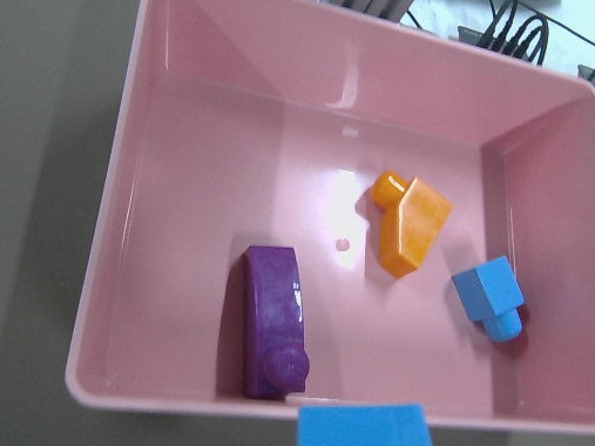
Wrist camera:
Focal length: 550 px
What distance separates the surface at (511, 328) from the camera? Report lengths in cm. 40.1
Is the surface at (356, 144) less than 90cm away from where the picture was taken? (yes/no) Yes
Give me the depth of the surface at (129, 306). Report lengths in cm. 35.5
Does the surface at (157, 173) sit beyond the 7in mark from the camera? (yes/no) Yes
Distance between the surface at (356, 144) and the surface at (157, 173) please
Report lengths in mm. 158
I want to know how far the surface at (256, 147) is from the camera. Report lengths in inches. 16.4
